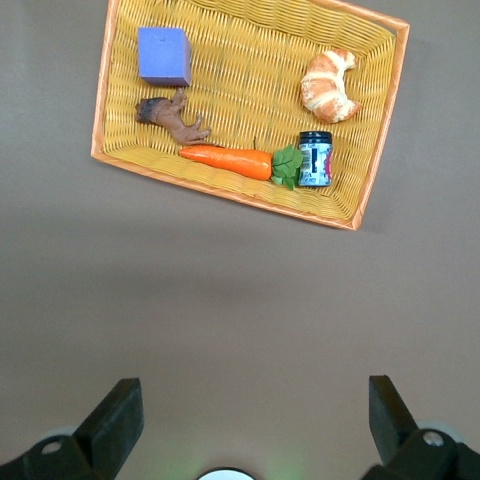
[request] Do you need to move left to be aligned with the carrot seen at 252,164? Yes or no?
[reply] yes
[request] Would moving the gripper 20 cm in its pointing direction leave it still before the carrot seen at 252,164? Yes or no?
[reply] yes
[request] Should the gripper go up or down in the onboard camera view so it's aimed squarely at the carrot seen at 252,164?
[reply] Up.
